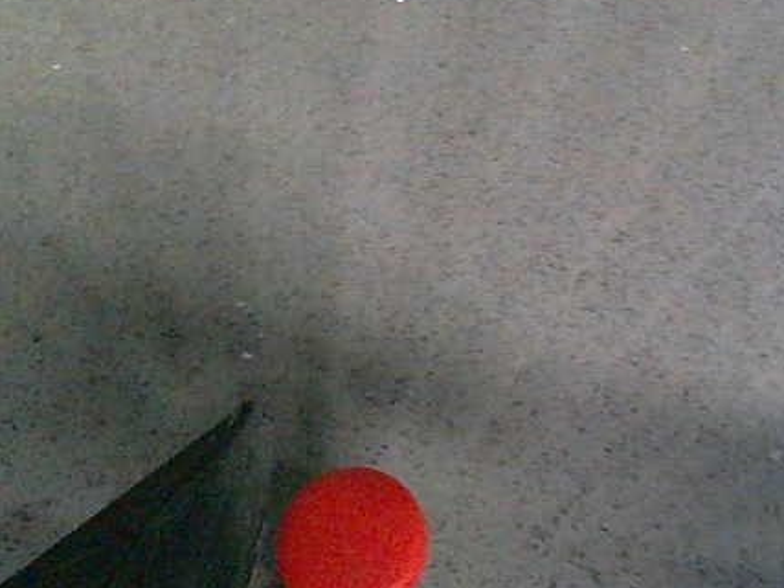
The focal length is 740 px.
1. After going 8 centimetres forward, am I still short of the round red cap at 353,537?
No
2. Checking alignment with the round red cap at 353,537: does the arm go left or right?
Left
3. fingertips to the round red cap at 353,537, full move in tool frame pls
Left by 4.5 centimetres; down by 7.8 centimetres; forward by 4.8 centimetres
